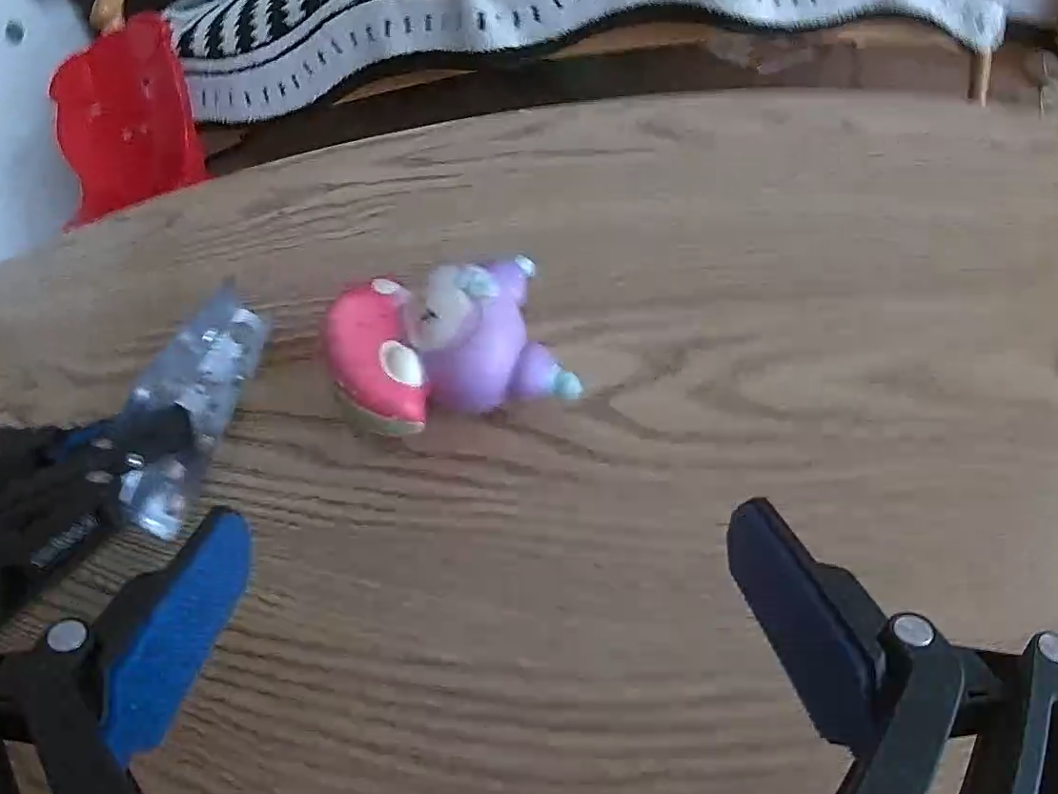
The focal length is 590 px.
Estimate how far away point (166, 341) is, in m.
0.27
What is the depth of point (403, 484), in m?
0.18
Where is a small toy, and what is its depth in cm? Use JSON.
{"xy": [457, 349], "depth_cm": 16.9}
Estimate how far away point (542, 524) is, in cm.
16.3
